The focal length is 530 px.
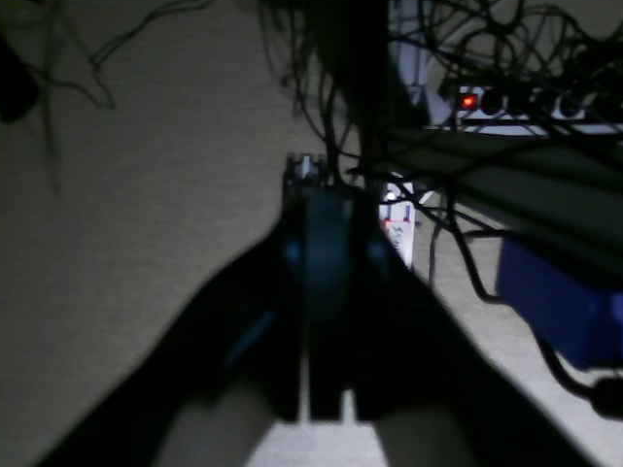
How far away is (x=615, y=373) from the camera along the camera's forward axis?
228 mm

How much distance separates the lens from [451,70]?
0.788 metres

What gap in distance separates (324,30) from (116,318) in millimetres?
590

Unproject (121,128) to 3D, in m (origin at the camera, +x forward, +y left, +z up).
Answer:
(0.865, 0.301, 0.164)

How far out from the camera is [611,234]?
0.244m

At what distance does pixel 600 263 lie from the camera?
0.250 m

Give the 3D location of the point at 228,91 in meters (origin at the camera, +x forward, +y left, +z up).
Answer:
(0.858, 0.128, 0.221)

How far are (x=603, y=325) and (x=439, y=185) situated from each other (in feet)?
0.919

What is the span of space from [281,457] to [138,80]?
0.763 m

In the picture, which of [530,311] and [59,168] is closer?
[530,311]

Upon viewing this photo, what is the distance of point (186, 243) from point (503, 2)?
2.055ft

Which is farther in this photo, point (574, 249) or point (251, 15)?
point (251, 15)

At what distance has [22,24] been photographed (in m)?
0.838

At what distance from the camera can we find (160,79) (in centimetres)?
85.4

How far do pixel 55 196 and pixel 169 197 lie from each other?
0.183 meters

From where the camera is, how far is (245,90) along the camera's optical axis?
33.82 inches

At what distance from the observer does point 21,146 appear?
34.08 inches

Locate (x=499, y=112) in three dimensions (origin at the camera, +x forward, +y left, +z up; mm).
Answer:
(799, -282, 180)

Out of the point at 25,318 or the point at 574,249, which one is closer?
the point at 574,249

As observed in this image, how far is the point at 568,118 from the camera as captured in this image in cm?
79.8

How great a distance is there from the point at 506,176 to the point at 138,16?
0.683 meters
